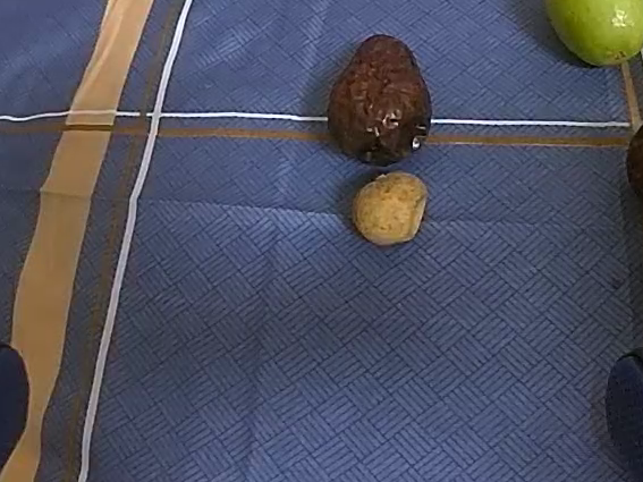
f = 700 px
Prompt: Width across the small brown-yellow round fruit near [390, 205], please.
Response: 0.9 inches.

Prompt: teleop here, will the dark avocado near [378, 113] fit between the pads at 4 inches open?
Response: Yes.

